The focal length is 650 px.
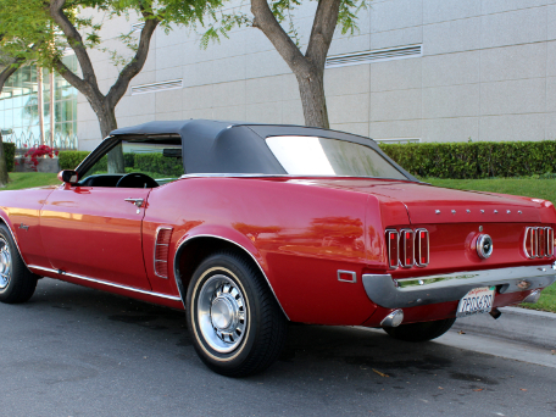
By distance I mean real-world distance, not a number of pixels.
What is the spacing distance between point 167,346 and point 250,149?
63.7 inches

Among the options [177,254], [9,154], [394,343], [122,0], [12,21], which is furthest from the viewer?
[9,154]

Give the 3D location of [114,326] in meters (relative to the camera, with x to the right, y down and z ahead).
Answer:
(-1.37, 0.98, 5.44)

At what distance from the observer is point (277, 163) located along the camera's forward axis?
14.2 ft

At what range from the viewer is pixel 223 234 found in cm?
399

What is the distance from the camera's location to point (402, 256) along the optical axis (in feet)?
11.4

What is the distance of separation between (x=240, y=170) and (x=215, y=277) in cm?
73

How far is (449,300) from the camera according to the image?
367cm

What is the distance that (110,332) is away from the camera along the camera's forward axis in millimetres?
5221

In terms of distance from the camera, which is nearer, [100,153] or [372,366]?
[372,366]

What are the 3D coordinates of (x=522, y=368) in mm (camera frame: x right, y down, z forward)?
(1685, 1106, 4506)

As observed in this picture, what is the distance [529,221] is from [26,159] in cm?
2801

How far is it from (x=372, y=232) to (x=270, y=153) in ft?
4.05

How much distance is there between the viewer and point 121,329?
5312 millimetres

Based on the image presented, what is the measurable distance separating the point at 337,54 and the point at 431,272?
16.2 meters

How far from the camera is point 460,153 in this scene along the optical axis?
14564mm

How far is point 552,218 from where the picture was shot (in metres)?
4.35

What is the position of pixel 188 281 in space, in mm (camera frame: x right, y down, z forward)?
(-620, 502, 4504)

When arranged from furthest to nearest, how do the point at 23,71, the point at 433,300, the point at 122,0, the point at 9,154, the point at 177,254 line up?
1. the point at 23,71
2. the point at 9,154
3. the point at 122,0
4. the point at 177,254
5. the point at 433,300

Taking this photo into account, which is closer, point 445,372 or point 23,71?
point 445,372

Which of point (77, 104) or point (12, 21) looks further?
point (77, 104)

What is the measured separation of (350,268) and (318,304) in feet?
1.08

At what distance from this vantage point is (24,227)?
5.78m
